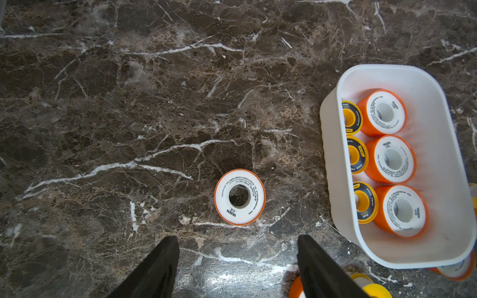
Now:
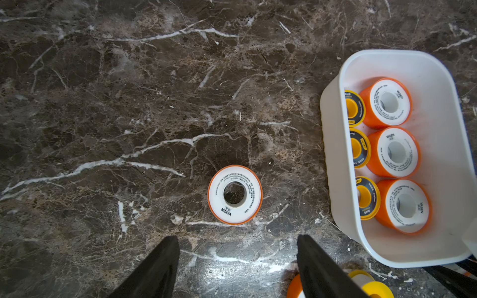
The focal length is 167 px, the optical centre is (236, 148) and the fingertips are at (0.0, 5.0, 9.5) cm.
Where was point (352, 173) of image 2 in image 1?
[350, 178]
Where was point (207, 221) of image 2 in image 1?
[213, 222]
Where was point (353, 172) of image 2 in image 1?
[350, 177]
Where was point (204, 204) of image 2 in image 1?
[210, 206]
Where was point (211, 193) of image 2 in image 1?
[217, 195]
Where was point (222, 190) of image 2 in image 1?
[227, 192]
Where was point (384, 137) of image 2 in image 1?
[381, 145]
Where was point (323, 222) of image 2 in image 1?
[324, 225]
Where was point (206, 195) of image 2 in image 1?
[212, 197]
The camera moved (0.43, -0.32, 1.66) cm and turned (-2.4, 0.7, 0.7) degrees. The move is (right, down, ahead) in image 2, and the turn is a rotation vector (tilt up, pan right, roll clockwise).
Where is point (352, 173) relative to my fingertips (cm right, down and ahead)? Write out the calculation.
Match in image 1: (350, 178)
Lens distortion: small
Without the rotation = (350, 178) rotated by (2.4, -0.7, -0.7) degrees = (347, 169)
Disparity in x = 347 - 352 = -5 px, too small to triangulate
Depth by eye ≈ 19.1 cm
Right of the camera ≈ 13.3 cm
Down from the camera ≈ 2.6 cm
Offset = (right, down, depth) - fingertips = (13.3, 2.6, 19.1) - (0.0, 5.0, 9.5) = (13.3, -2.4, 9.6) cm
Would closing now pinch that exact spot? no
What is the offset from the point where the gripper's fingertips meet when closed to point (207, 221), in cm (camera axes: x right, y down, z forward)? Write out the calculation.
Match in image 1: (213, 222)
Lens distortion: small
Without the rotation = (213, 222) rotated by (2.4, -0.7, -0.7) degrees = (212, 214)
Disparity in y = 214 - 221 = -7 px, too small to triangulate
Depth by eye ≈ 23.3 cm
Right of the camera ≈ -4.0 cm
Down from the camera ≈ 9.5 cm
Offset = (right, down, depth) - fingertips = (-4.0, 9.5, 23.3) - (0.0, 5.0, 9.5) = (-4.0, 4.5, 13.8) cm
Would closing now pinch that exact spot? no
